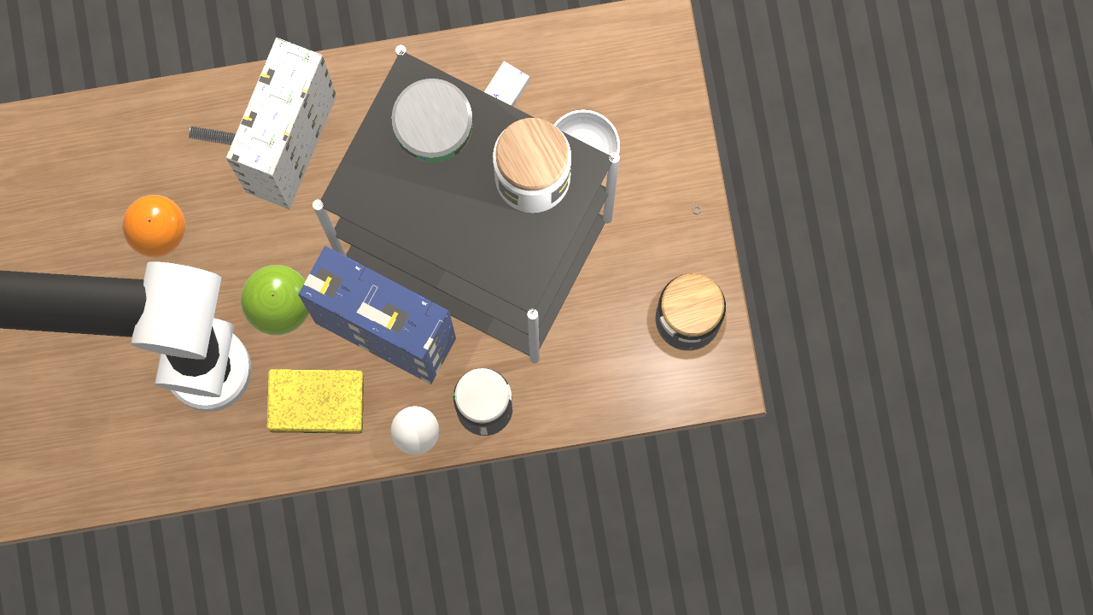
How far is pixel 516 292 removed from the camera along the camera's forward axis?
2.82m

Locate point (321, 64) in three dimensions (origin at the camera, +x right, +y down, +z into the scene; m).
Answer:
(-0.256, -0.276, 3.031)

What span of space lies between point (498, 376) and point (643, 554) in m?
0.82

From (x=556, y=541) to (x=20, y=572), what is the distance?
75.9cm

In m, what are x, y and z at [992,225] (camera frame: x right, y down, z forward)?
(0.643, -0.119, 3.845)

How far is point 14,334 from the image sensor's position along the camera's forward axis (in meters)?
3.17

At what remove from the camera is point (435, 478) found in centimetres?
379.1

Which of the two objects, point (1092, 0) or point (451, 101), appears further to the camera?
point (1092, 0)

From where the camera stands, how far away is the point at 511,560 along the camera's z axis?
3774 mm

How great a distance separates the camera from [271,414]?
312.7cm

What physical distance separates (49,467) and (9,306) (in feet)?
1.74

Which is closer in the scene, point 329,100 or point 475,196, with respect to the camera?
point 475,196

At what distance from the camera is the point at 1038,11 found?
3.89 meters

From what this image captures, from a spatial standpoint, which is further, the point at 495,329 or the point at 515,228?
the point at 495,329

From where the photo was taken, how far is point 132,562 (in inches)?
148.59

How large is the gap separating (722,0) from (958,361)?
62.7cm

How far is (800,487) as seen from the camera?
12.430 feet
